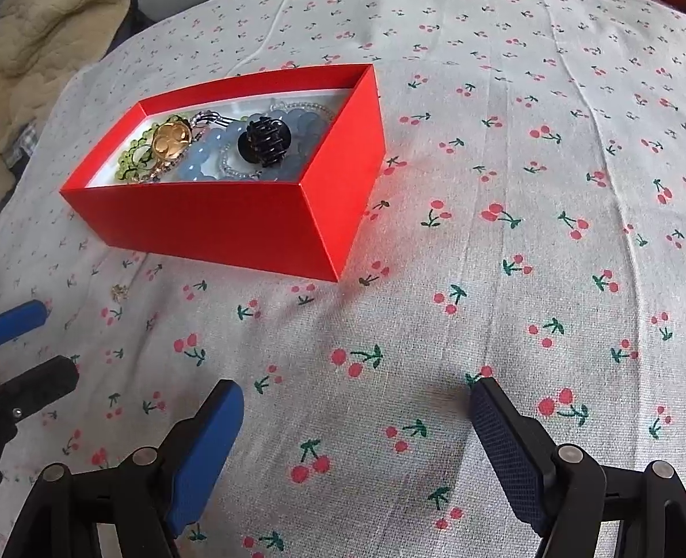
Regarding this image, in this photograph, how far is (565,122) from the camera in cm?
16.7

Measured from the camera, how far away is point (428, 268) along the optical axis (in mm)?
139

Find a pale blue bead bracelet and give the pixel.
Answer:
(202, 158)

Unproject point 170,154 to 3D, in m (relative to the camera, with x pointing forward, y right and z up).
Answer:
(0.174, -0.097, 0.070)

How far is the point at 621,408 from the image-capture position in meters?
0.090

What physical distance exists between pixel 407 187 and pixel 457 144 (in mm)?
43

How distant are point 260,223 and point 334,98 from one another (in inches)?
3.13

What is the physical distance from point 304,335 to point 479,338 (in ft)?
0.220

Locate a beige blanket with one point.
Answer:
(45, 29)

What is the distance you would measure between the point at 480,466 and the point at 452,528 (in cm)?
2.3

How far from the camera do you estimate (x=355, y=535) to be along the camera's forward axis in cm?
9.0

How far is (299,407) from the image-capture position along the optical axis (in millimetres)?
124

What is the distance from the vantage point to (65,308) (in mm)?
184

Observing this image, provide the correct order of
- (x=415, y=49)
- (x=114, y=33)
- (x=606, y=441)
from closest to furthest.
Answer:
(x=606, y=441)
(x=415, y=49)
(x=114, y=33)

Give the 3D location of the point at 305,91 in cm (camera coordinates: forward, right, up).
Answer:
(17.0, -2.1, 10.0)

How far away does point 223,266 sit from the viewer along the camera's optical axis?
0.545ft

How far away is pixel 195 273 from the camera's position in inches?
6.64

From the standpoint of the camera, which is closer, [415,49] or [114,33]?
[415,49]

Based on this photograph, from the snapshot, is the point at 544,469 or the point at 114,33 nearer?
the point at 544,469
